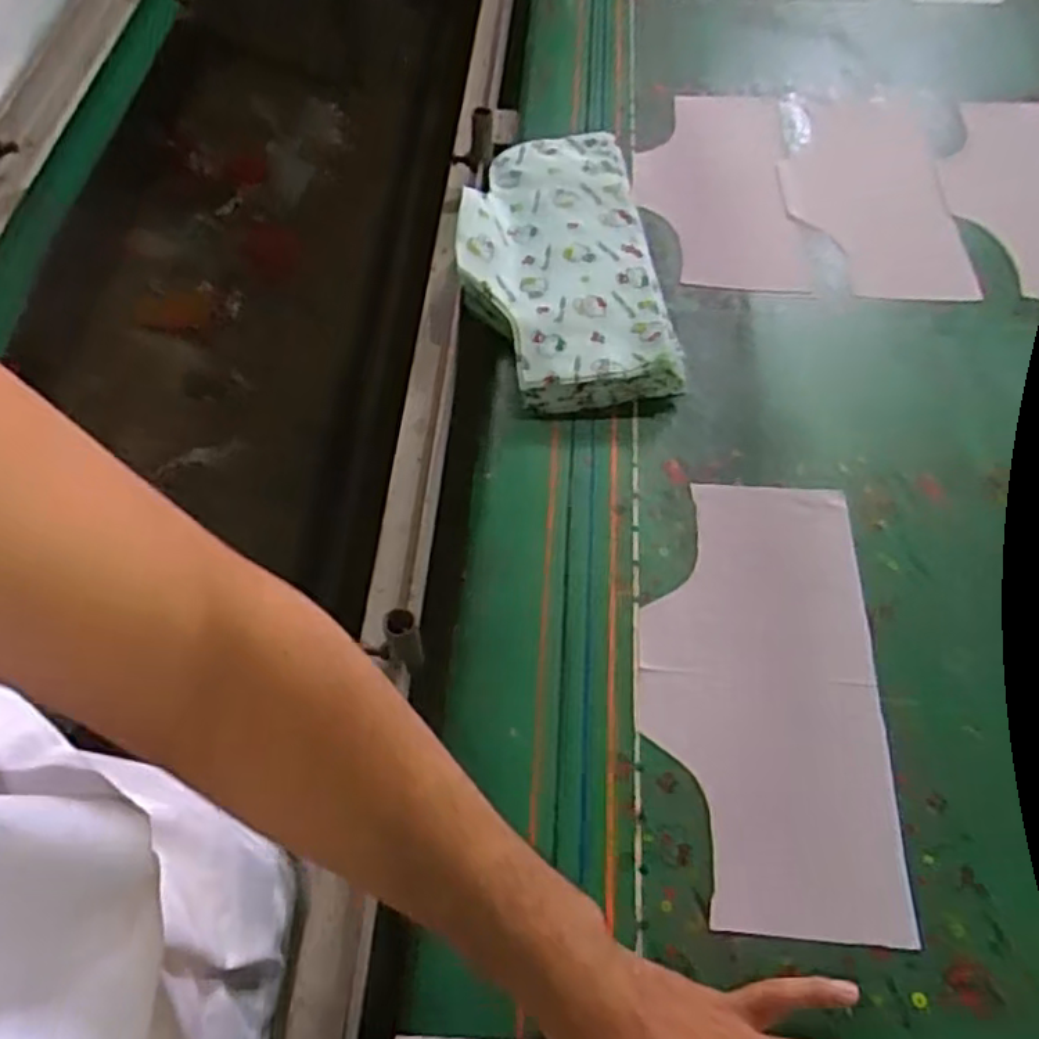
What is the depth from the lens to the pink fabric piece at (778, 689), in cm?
55.7
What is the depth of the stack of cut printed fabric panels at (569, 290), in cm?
75.8
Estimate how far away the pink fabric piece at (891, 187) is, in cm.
84.3
